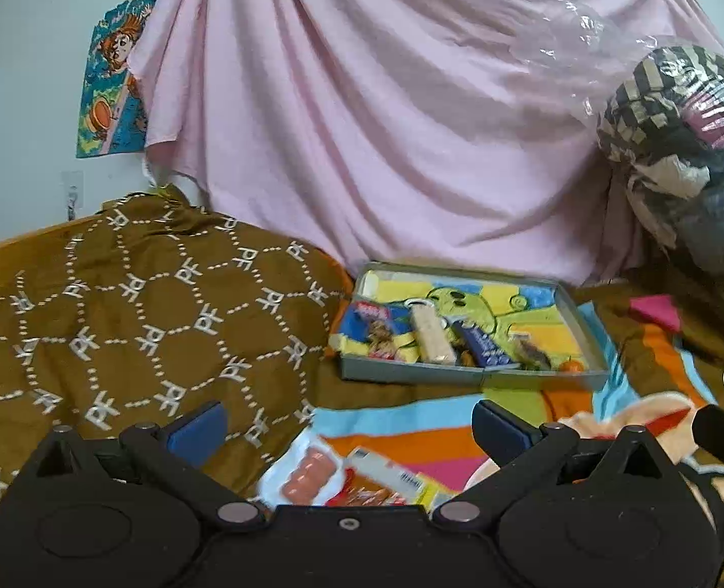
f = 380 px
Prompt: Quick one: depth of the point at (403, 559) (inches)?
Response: 1.9 in.

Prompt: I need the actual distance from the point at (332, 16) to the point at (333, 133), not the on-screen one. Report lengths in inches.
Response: 8.9 in.

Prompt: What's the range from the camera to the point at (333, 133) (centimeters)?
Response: 59.4 cm.

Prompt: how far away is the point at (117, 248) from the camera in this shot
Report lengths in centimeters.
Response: 39.4 cm.

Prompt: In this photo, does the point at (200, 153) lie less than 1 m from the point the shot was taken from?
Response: Yes.

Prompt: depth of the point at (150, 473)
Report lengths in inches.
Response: 2.7 in.

